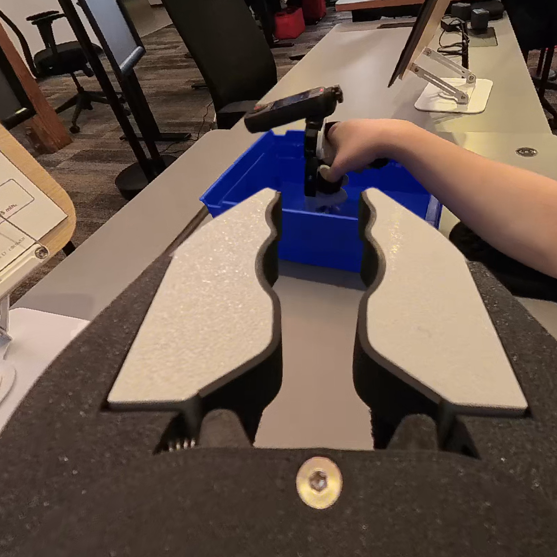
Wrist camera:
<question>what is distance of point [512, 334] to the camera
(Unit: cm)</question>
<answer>~7.3 cm.</answer>
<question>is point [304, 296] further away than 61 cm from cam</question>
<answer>Nope.</answer>
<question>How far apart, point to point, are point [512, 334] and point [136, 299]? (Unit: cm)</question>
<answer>~7.8 cm.</answer>
